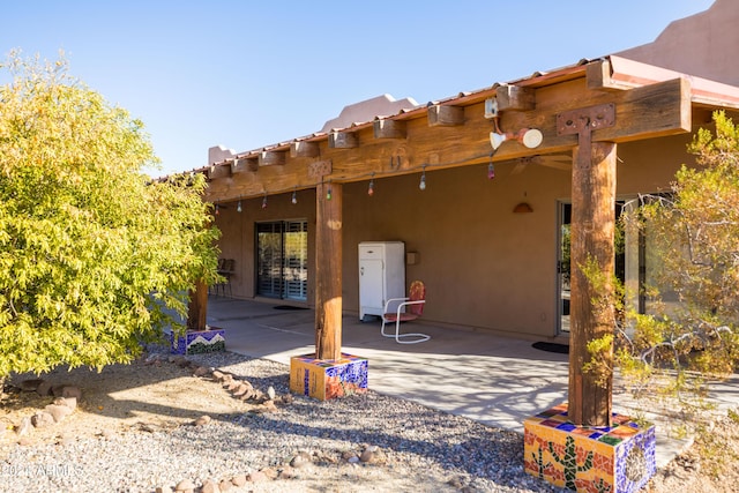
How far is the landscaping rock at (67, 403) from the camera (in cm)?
436.7
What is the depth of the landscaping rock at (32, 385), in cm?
488.7
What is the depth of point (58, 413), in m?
4.18
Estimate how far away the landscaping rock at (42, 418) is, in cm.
404.3
